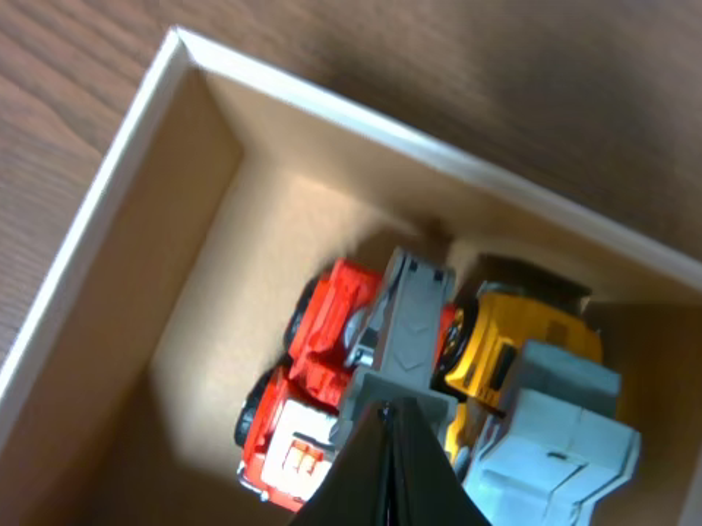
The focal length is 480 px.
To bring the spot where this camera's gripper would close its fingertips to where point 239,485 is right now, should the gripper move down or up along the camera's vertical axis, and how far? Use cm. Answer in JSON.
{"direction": "down", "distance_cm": 6.2}

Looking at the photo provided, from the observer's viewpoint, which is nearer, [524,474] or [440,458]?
[440,458]

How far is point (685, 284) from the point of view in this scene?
0.126 metres

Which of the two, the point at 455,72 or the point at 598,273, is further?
the point at 455,72

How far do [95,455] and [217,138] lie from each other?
13.1 centimetres

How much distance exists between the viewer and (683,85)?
232 mm

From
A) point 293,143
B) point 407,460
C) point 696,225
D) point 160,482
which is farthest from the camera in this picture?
point 696,225

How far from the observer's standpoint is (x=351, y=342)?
0.149 m

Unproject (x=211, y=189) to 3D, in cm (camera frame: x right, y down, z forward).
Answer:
(-5.5, -2.9, 19.2)

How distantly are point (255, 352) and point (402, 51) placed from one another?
0.513 ft

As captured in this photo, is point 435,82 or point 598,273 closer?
point 598,273

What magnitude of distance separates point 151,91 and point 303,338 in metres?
0.084

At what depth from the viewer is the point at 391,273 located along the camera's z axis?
13.4cm

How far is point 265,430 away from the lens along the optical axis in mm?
152

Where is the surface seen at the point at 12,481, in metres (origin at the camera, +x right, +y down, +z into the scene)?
(-0.087, 0.057, 0.129)

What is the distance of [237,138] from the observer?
0.193m

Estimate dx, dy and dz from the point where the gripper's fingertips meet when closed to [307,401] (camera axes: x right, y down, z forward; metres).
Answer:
(-0.021, 0.009, 0.055)

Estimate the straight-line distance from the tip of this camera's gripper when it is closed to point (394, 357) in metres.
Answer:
0.031

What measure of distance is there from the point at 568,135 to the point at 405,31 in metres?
0.095

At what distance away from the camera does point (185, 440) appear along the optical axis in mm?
210

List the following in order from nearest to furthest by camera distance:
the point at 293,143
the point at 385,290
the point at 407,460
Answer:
the point at 407,460, the point at 385,290, the point at 293,143

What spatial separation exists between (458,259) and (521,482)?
10.3 cm

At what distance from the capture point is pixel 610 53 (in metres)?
0.231

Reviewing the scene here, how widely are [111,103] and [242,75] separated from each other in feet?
0.400

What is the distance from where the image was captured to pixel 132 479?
0.207 meters

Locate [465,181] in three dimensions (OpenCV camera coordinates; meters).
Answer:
(0.031, -0.022, 0.125)

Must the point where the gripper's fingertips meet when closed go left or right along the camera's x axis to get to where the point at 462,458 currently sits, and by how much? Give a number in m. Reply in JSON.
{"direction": "right", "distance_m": 0.029}
